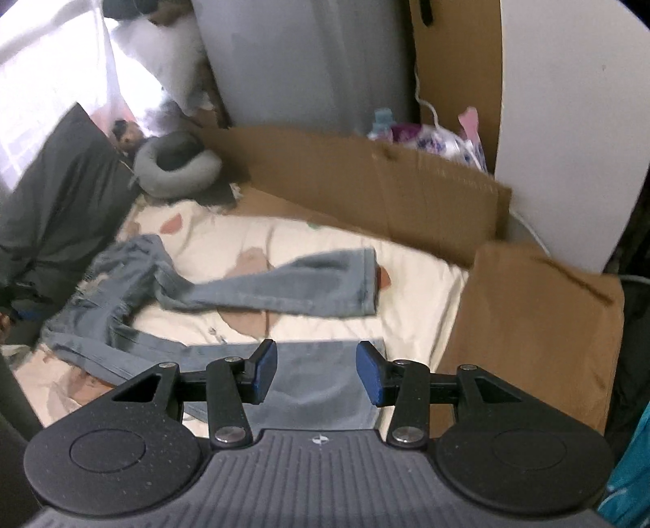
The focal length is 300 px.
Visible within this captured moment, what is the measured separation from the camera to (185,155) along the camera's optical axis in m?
0.838

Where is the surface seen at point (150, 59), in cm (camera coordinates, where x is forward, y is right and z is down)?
(63.1, -53.6, -67.2)

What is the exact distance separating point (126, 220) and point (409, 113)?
878 mm

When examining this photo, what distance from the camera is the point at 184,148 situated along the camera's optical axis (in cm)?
83.1

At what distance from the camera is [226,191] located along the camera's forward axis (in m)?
0.879

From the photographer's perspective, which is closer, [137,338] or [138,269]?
[137,338]

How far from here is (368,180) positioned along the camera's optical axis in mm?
570

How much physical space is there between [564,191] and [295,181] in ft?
1.978

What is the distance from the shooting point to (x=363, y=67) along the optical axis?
1.767ft

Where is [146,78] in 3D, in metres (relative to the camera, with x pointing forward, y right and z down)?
(0.694, -0.576, -0.641)

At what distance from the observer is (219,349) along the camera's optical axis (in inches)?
21.02

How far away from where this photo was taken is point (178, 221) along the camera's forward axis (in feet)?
2.458

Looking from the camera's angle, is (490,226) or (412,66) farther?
(412,66)

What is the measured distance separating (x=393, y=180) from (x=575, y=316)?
38.4cm

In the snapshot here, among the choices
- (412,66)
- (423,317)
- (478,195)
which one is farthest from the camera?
(412,66)

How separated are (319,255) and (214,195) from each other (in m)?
0.475

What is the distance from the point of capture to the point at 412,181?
487 millimetres

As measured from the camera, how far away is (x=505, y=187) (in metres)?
0.390

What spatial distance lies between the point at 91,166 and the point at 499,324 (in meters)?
1.065

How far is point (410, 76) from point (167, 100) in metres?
0.708

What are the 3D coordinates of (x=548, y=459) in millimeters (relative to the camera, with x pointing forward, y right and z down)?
(41, 46, 37)

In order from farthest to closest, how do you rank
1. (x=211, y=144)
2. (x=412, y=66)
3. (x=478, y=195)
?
(x=211, y=144)
(x=412, y=66)
(x=478, y=195)

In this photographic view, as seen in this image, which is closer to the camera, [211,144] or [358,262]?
[358,262]
